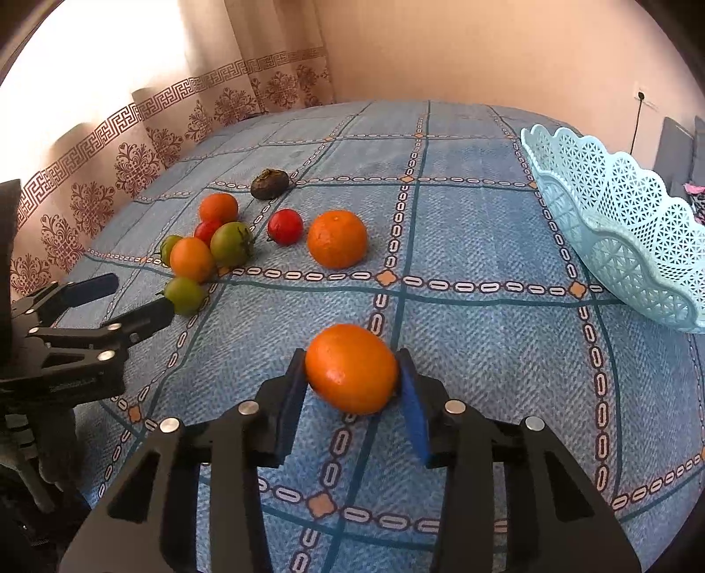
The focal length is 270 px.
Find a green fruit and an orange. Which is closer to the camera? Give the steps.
Green fruit: pixel (231, 243), depth ≈ 18.0 cm
Orange: pixel (351, 369), depth ≈ 10.0 cm
Depths: 10.0 < 18.0
Answer: orange
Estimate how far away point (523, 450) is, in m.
0.055
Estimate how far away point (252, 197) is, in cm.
26.8
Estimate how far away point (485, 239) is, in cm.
16.9
